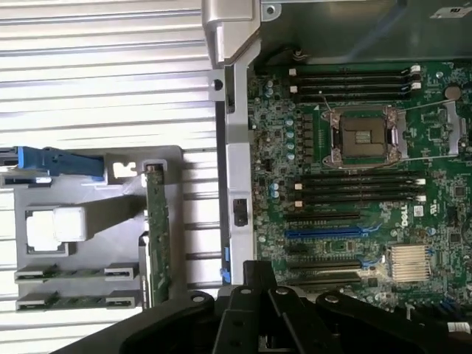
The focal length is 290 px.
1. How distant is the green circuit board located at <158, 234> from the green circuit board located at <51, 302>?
17.6 centimetres
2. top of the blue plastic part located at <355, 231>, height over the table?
3.3 centimetres
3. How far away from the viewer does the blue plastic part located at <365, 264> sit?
35.7 centimetres
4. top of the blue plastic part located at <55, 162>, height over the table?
16.8 centimetres
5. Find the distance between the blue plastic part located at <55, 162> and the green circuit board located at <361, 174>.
33.1 centimetres
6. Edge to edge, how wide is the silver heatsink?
4.4 centimetres
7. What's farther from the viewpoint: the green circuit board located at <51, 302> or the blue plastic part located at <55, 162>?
the green circuit board
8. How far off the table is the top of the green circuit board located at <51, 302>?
3.1 centimetres
